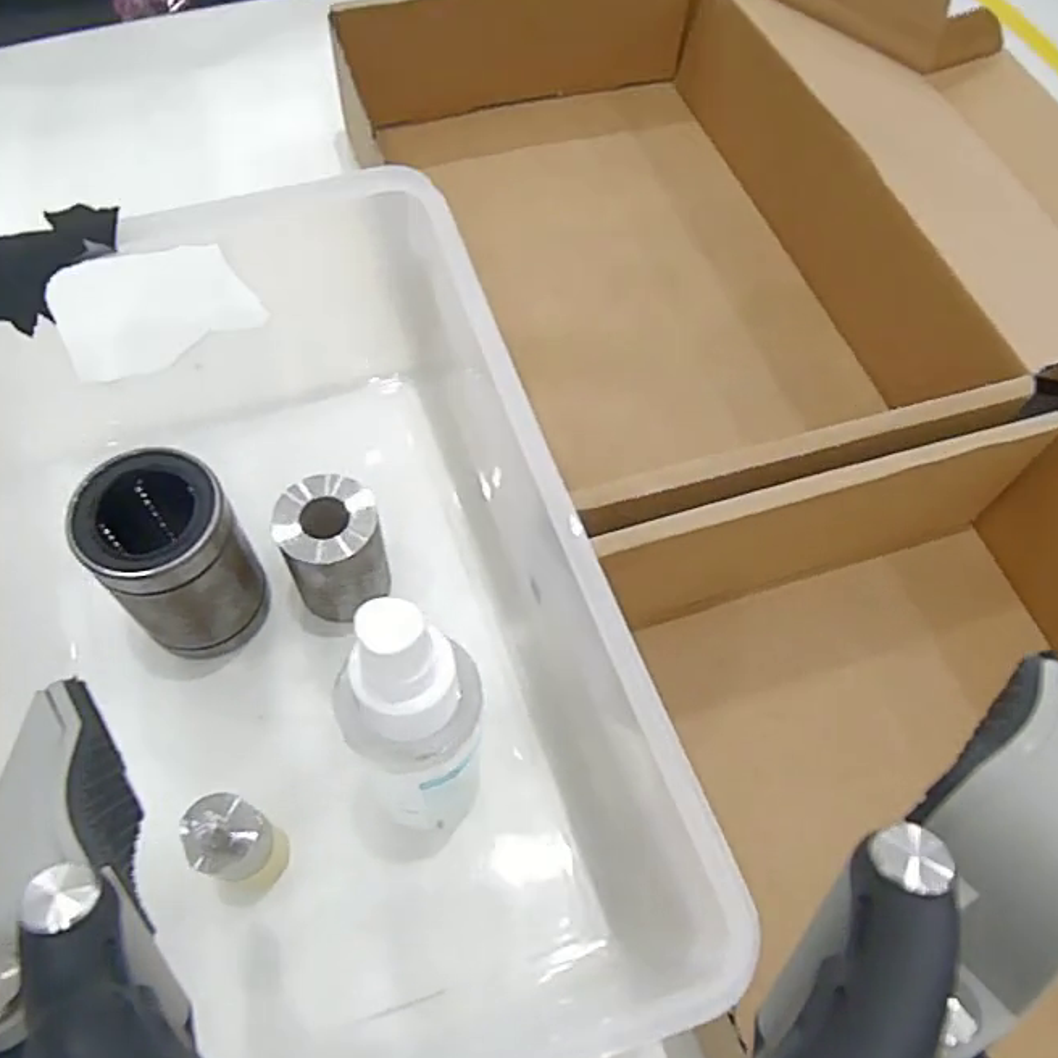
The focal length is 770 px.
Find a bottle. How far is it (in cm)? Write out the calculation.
Position in the image: (407, 700)
Edges: (336, 713), (481, 713)
Span in pixels = 481 - 336 = 145 px
True span ~ 3.8 cm
Depth = focal length * true span / span in pixels = 770 * 3.8 / 145 = 20.2 cm
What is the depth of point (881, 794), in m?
0.289
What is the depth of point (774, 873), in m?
0.277
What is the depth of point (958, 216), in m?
0.355
